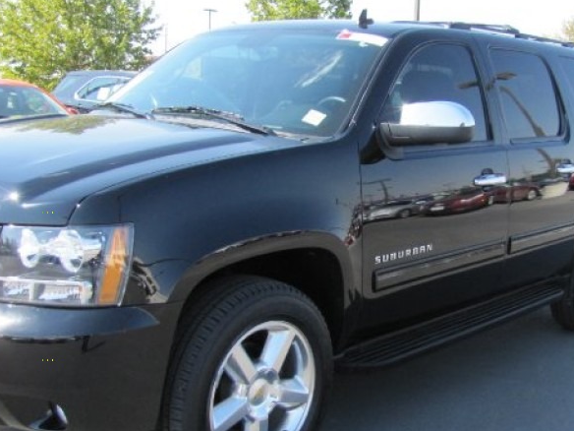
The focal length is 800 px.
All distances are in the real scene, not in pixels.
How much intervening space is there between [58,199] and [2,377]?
60 cm

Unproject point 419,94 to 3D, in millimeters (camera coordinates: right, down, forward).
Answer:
(656, -597, 3931)

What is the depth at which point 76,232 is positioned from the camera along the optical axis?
2637mm

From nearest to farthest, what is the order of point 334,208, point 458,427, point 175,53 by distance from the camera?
1. point 334,208
2. point 458,427
3. point 175,53

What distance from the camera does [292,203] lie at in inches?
124

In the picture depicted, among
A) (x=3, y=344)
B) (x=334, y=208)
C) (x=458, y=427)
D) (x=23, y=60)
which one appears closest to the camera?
(x=3, y=344)

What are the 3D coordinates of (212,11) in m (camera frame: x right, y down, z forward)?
(-5.13, -14.24, 56.79)

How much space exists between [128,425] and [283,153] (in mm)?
1191

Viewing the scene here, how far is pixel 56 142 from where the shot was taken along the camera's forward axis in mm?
3280

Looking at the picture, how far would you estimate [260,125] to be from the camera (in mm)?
3617

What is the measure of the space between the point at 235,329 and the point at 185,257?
0.36 meters

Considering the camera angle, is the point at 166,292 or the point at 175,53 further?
the point at 175,53

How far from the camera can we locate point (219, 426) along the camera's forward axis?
302 cm

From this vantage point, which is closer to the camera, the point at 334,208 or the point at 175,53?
the point at 334,208

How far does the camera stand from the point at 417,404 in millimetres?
4174

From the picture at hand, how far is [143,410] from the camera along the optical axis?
2.75m

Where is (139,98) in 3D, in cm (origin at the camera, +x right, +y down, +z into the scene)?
(-77, -61, 427)

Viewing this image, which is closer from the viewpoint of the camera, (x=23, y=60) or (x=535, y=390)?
(x=535, y=390)

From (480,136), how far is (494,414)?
148cm

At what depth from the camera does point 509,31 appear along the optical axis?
511 centimetres

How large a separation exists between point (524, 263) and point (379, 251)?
4.95 ft

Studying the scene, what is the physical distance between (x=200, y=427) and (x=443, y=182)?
171 centimetres

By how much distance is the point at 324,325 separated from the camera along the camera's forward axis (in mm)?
3296
